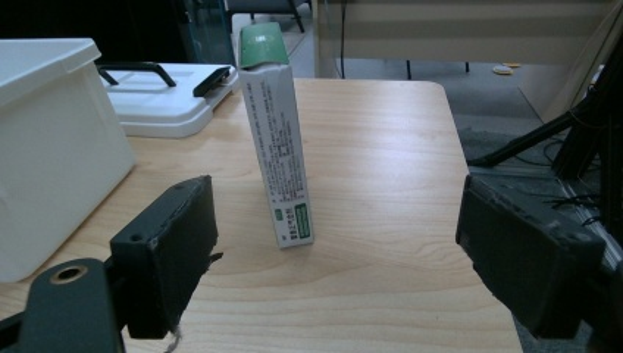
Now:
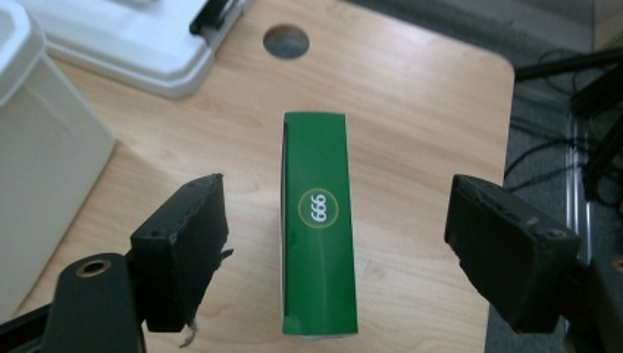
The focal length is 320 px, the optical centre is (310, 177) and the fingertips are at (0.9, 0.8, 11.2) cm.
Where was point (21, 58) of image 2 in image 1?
[81, 56]
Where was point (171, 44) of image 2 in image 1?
[179, 102]
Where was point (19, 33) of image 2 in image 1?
[84, 45]
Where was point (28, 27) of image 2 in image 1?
[91, 43]
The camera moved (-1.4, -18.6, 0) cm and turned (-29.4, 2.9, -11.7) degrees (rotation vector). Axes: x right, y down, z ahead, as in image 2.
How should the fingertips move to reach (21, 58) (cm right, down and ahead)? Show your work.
Match in image 1: (81, 56)
Lens distortion: small
With the camera's turn undone = (81, 56) rotated by (29.4, -2.9, 11.7) degrees = (-11, -312)
Parallax in y = -312 − 58 = -370 px
Pixels from centre = -312 − 177 = -489 px
Depth = (focal length × move down − pixels from centre × move ahead) / parallax = (320 × (-18.6) − (-489) × 0) / (-370) = (-5952 − 0) / (-370) = -5952 / (-370) = 16.1 cm
Right of the camera ≈ -14.7 cm
Down from the camera ≈ -6.1 cm
Offset = (right, down, depth) − fingertips = (-14.7, -6.1, 16.1) − (0.9, 0.8, 11.2) = (-15.6, -6.9, 4.9) cm
Would the fingertips close on that exact spot? no
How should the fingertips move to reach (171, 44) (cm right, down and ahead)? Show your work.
Match in image 1: (179, 102)
Lens distortion: small
With the camera's turn undone = (179, 102) rotated by (29.4, -2.9, 11.7) degrees = (154, -165)
Parallax in y = -165 − 44 = -209 px
Pixels from centre = -165 − 177 = -342 px
Depth = (focal length × move down − pixels from centre × move ahead) / parallax = (320 × (-18.6) − (-342) × 0) / (-209) = (-5952 − 0) / (-209) = -5952 / (-209) = 28.5 cm
Right of the camera = (x − centre x) × depth / focal length = (171 − 310) × 28.5 / 320 = -12.4 cm
Down from the camera = (y − centre y) × depth / focal length = (44 − 177) × 28.5 / 320 = -11.8 cm
Offset = (right, down, depth) − fingertips = (-12.4, -11.8, 28.5) − (0.9, 0.8, 11.2) = (-13.3, -12.6, 17.3) cm
Would the fingertips close on that exact spot? no
